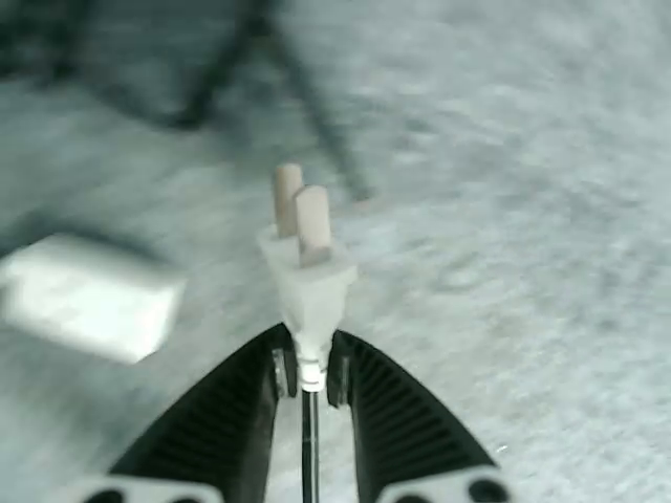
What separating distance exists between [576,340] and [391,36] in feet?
0.445

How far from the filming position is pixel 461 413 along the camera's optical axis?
202 millimetres

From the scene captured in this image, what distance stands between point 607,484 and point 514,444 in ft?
0.173

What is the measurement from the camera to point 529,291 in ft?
0.599

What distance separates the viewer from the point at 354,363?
0.115 m

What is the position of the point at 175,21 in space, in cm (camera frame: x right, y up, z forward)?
(-5.4, 7.2, 14.7)

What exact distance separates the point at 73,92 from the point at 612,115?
0.180 metres

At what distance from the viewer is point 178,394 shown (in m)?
0.194

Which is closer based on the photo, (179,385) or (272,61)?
(272,61)

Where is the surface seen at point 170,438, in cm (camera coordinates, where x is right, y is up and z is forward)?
(-3.2, -3.3, 8.4)

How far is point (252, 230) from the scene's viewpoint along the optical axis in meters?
0.171

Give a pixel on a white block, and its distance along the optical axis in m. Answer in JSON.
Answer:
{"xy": [88, 293], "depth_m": 0.161}

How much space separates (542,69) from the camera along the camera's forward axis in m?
0.157

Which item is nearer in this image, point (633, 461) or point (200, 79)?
point (200, 79)

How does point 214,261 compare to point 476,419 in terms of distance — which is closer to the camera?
point 214,261

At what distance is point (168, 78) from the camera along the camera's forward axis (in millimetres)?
153

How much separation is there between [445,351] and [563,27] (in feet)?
0.403

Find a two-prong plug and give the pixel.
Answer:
(304, 262)

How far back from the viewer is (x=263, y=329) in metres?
0.185
